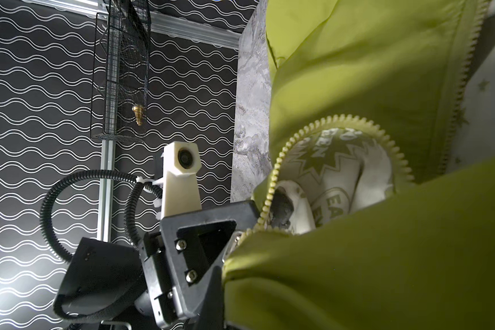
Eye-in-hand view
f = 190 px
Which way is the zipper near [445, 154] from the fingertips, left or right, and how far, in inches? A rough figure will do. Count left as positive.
-6
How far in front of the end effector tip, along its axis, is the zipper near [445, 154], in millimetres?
58
